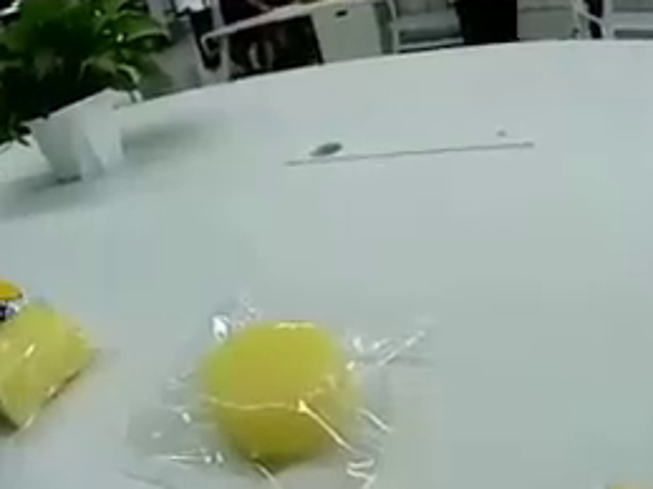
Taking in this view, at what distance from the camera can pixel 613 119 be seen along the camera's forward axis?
0.568m

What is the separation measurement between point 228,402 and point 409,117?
21.06 inches

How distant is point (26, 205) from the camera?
0.796 meters

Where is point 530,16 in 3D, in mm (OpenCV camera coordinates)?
(1172, -1293, 2659)

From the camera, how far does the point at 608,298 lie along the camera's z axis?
312mm

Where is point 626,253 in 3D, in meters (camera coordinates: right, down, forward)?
(0.221, 0.004, 0.346)

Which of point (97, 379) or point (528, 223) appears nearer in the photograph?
point (97, 379)

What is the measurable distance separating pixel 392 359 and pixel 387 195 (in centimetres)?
22.8

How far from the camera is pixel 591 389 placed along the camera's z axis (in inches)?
10.01

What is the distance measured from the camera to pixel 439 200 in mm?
476

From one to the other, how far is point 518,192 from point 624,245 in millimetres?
123

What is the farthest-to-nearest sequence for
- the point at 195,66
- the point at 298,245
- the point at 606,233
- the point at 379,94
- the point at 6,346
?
the point at 195,66 > the point at 379,94 > the point at 298,245 > the point at 606,233 > the point at 6,346

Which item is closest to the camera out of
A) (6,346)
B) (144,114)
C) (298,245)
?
(6,346)

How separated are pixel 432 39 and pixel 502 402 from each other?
10.441 ft

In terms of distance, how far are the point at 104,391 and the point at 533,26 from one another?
3021 millimetres

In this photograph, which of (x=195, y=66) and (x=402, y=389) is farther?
(x=195, y=66)

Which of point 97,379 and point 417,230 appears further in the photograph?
point 417,230

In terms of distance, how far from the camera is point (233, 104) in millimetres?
1009

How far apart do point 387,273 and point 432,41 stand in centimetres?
305.0

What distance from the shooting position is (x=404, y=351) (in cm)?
31.5

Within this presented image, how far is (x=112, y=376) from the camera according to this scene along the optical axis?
35.1 centimetres

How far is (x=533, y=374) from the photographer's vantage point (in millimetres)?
275

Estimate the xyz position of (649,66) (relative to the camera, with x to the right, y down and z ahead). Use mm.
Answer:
(547, -302, 739)
